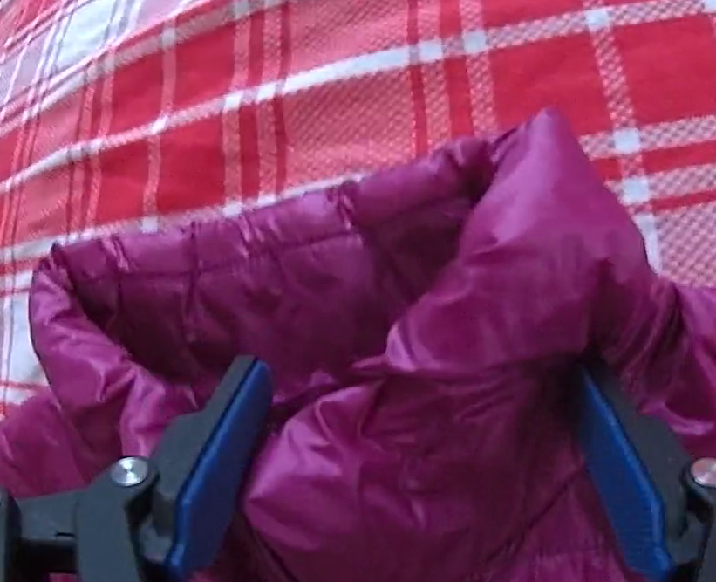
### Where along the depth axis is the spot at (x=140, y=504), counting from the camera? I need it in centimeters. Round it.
8 cm

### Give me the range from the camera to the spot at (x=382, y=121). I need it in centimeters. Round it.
14 cm

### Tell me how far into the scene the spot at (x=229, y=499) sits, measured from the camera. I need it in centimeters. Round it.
9 cm

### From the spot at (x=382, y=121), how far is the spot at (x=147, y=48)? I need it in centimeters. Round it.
12 cm

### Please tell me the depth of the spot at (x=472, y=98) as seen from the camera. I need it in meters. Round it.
0.13 m

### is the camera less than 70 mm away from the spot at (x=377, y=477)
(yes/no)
no

